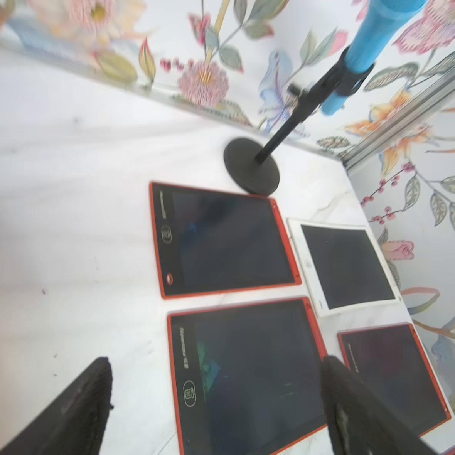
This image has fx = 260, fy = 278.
Do I correct left or right to get aligned with the white-framed tablet located at (349, 277)? Answer: I'm going with right.
Estimate how much forward motion is left before the fingertips come level with the white-framed tablet located at (349, 277). Answer: Approx. 308 millimetres.
